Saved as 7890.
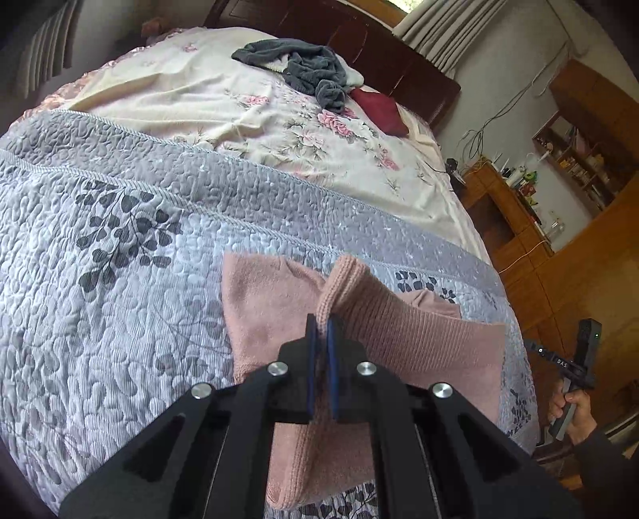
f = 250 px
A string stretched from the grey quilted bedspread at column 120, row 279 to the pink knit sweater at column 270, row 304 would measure 7.8 inches.
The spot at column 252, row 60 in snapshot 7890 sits 29.0 inches from the camera.
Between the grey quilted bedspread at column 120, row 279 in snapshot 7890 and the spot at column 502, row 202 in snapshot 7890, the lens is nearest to the grey quilted bedspread at column 120, row 279 in snapshot 7890.
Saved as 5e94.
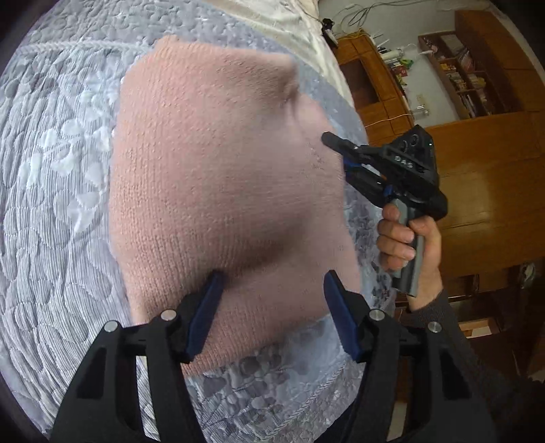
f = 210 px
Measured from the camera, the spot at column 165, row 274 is 4.0 inches away.
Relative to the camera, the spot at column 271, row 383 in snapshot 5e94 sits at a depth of 7.0 inches.
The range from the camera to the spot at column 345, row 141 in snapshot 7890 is 29.4 inches.
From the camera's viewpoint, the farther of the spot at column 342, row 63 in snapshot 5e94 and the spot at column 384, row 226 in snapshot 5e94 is the spot at column 342, row 63 in snapshot 5e94.
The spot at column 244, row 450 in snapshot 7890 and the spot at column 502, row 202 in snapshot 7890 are 91.2 inches apart.
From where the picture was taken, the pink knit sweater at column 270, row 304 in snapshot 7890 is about 12.4 inches away.
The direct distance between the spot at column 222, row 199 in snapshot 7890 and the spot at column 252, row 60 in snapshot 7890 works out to 33.0 inches.
